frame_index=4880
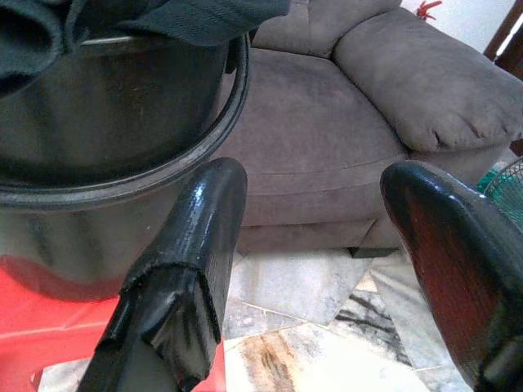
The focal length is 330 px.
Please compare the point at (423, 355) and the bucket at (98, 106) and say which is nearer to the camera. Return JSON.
{"estimate": "bucket at (98, 106)"}

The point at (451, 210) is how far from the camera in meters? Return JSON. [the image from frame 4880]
{"estimate_m": 0.069}

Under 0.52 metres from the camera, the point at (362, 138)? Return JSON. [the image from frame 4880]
{"estimate": false}

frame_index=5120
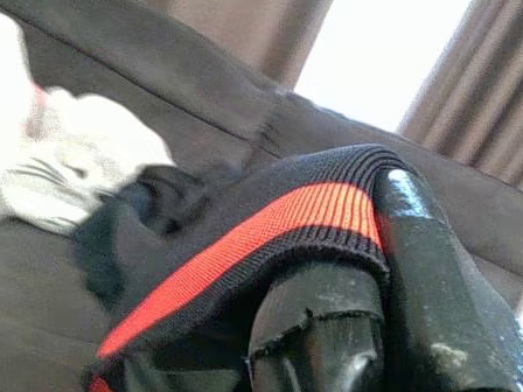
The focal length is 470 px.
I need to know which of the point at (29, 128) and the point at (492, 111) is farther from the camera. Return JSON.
{"estimate": "point at (492, 111)"}

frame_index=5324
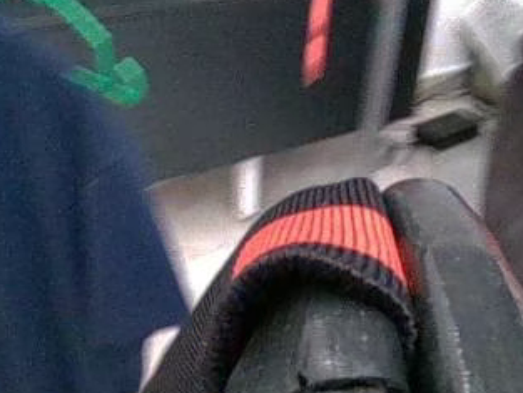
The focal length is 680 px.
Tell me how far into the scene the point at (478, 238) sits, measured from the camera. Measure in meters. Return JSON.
{"estimate_m": 0.075}

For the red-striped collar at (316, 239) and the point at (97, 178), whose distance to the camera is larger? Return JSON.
{"estimate": "point at (97, 178)"}

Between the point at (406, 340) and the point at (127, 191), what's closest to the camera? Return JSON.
{"estimate": "point at (406, 340)"}

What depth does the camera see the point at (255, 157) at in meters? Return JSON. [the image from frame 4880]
{"estimate_m": 0.639}

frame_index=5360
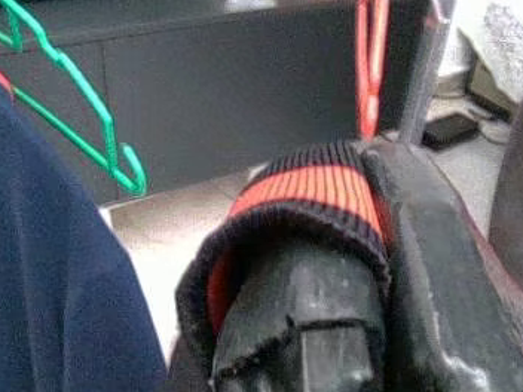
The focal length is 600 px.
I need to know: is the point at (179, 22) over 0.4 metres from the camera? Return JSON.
{"estimate": true}

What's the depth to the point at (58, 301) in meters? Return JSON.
{"estimate_m": 0.424}

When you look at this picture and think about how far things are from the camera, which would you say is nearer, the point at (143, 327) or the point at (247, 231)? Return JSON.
{"estimate": "point at (247, 231)"}

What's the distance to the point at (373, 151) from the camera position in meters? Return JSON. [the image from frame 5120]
{"estimate_m": 0.095}

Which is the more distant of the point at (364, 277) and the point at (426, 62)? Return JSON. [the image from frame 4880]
{"estimate": "point at (364, 277)"}

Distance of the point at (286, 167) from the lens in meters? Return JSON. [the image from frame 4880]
{"estimate_m": 0.652}

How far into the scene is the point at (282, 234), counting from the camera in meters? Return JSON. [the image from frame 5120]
{"estimate_m": 0.071}

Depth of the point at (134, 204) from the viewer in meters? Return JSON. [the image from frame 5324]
{"estimate_m": 0.507}

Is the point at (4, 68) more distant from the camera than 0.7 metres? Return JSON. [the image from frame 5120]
{"estimate": true}

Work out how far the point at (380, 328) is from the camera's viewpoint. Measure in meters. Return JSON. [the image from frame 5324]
{"estimate_m": 0.060}

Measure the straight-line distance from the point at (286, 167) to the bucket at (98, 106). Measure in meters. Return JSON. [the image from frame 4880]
{"estimate_m": 0.500}

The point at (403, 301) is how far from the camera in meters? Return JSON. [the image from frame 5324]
{"estimate_m": 0.061}

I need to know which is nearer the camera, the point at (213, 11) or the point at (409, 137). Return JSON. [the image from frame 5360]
{"estimate": "point at (409, 137)"}

